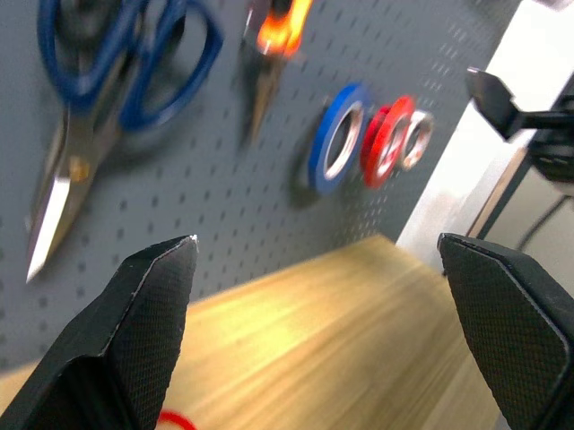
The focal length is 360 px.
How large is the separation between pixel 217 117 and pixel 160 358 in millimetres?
215

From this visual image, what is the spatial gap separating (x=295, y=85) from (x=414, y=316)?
36.0 centimetres

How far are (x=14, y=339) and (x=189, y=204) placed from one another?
15.5cm

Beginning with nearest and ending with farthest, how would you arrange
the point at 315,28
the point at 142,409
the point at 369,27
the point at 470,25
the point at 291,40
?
1. the point at 142,409
2. the point at 291,40
3. the point at 315,28
4. the point at 369,27
5. the point at 470,25

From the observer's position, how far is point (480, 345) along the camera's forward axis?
83mm

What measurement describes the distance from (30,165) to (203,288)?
0.22 m

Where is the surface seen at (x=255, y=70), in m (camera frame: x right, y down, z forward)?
(-0.022, -0.109, 0.261)

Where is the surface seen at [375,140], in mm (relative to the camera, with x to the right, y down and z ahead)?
(102, -87, 398)

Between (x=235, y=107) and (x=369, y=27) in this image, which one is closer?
(x=235, y=107)

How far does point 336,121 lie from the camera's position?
32.8 cm

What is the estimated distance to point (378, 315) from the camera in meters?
0.47

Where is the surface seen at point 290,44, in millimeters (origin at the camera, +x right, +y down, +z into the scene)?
(4, -118, 241)

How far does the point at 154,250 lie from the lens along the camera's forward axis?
0.275 feet

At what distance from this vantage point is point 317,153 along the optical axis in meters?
0.34

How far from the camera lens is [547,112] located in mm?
247

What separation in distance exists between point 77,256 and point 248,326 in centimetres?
19.5

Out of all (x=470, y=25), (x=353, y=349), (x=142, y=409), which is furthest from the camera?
(x=470, y=25)

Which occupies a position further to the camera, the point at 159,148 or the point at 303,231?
the point at 303,231

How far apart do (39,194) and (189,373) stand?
7.86 inches

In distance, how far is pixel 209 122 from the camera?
0.851 ft

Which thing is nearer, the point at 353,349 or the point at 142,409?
the point at 142,409

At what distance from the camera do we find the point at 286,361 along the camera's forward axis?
357 millimetres

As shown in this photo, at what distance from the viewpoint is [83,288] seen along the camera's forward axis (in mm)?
262
